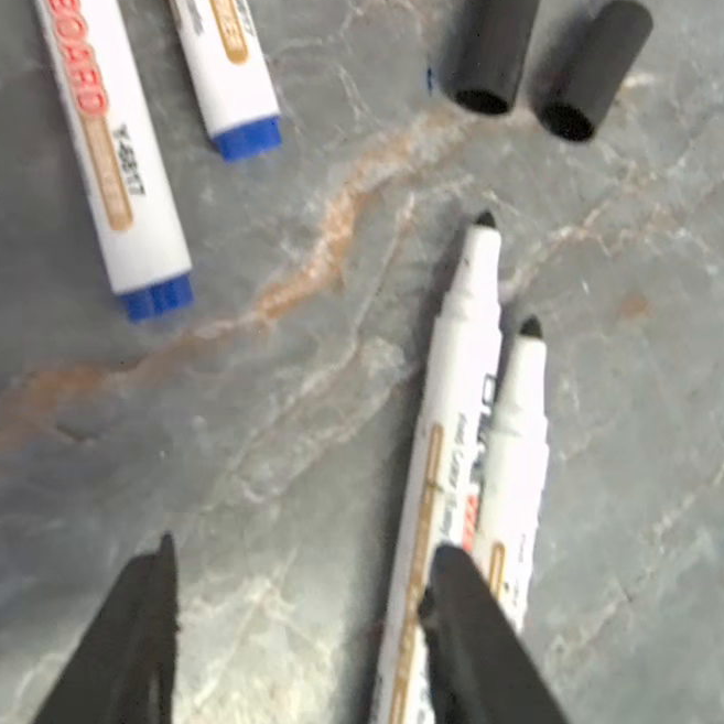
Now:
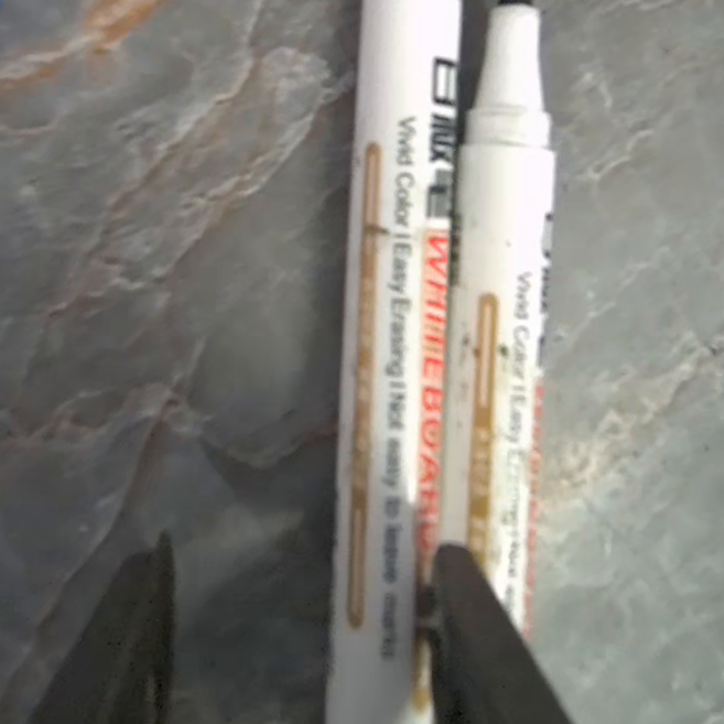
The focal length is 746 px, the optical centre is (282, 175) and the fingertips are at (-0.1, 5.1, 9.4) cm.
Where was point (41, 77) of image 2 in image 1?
[221, 339]
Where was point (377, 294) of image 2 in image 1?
[430, 534]
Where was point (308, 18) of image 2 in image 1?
[395, 319]
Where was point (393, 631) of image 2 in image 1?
out of view
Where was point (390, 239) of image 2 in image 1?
[444, 495]
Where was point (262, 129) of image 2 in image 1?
[357, 394]
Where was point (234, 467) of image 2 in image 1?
[305, 648]
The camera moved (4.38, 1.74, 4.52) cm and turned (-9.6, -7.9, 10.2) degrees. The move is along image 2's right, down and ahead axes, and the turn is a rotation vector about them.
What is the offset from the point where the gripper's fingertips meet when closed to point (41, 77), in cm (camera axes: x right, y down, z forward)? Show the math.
Match in image 1: (221, 339)
Lens distortion: small
Corrected for the turn = (221, 339) rotated by (9.6, 7.9, -10.2) degrees = (342, 211)
Parallax in x = 342 − 41 = 301 px
Pixels from centre = 342 − 282 = 60 px
Depth = (focal length × move right − pixels from centre × move ahead) ÷ parallax = (746 × 4.38 − 60 × 4.52) ÷ 301 = (3267.48 − 271.2) ÷ 301 = 2996.28 ÷ 301 = 10.0 cm
Right of the camera = (x − centre x) × depth ÷ focal length = (41 − 282) × 10.0 ÷ 746 = -3.2 cm
Down from the camera = (y − centre y) × depth ÷ focal length = (77 − 175) × 10.0 ÷ 746 = -1.3 cm
Offset = (right, down, depth) − fingertips = (-3.2, -1.3, 10.0) − (-0.1, 5.1, 9.4) = (-3.1, -6.4, 0.6) cm
Between the fingers? no
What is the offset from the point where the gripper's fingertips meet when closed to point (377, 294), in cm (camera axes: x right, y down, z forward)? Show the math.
Match in image 1: (430, 534)
Lens distortion: small
Corrected for the turn = (430, 534) rotated by (9.6, 7.9, -10.2) degrees = (578, 363)
Parallax in x = 578 − 377 = 201 px
Pixels from centre = 578 − 282 = 296 px
Depth = (focal length × move right − pixels from centre × move ahead) ÷ parallax = (746 × 4.38 − 296 × 4.52) ÷ 201 = (3267.48 − 1337.92) ÷ 201 = 1929.56 ÷ 201 = 9.6 cm
Right of the camera = (x − centre x) × depth ÷ focal length = (377 − 282) × 9.6 ÷ 746 = 1.2 cm
Down from the camera = (y − centre y) × depth ÷ focal length = (294 − 175) × 9.6 ÷ 746 = 1.5 cm
Offset = (right, down, depth) − fingertips = (1.2, 1.5, 9.6) − (-0.1, 5.1, 9.4) = (1.3, -3.6, 0.2) cm
Between the fingers? no
